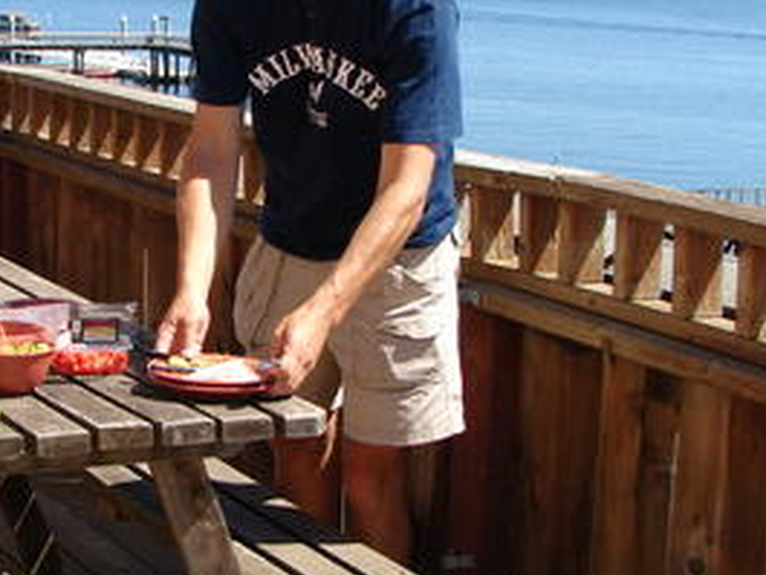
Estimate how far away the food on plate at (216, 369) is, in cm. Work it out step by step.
Opposite edges: (149, 366), (268, 371)
Real size ~ 19.4 cm
Size in the image = sqrt((268 - 149)**2 + (371 - 366)**2) = 119 px
Focal length ~ 1980 px
Depth = focal length * real size / size in the image = 1980 * 19.4 / 119 = 322.8 cm
